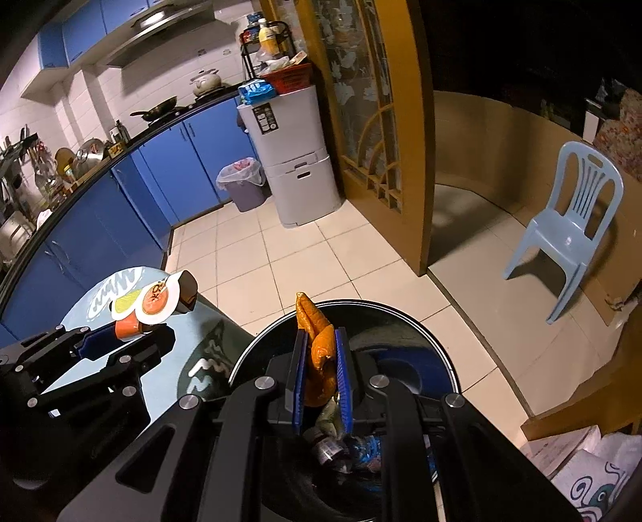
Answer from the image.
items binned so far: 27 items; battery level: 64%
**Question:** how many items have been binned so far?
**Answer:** 27 items

**Question:** I need to know which of the black bin at (395, 335) and the wooden glazed door at (361, 105) is farther from the camera. Reply in plain English.
**Answer:** The wooden glazed door is deeper.

**Question:** How far does the camera sit from the point at (331, 160)? Reply in plain English.
**Answer:** It's roughly 48.6 inches from the lens.

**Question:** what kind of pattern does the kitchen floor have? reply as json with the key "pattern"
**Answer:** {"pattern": "square tiles in a grid"}

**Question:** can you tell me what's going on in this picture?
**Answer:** a gripper is holding a crumpled orange item over an open black bin in a kitchen with blue cabinets, with a blue plastic chair beyond the open door.

**Question:** depth of the orange wrapper at (319, 353)
Reply in plain English.
**Answer:** 4.1 inches or so.

